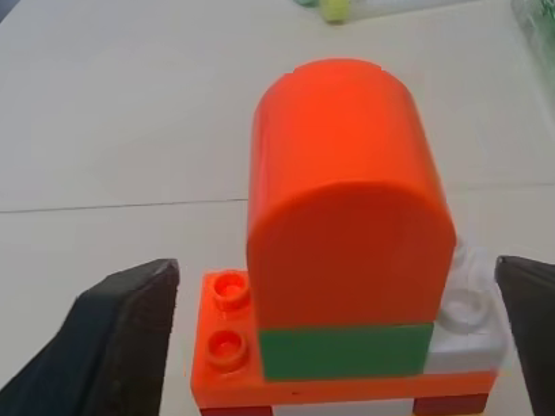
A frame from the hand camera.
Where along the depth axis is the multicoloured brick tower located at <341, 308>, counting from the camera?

Estimated at 92mm.

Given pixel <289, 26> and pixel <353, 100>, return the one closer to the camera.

That's pixel <353, 100>.

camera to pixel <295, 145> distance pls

Estimated at 83mm.

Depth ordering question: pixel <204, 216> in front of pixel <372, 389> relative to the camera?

nope

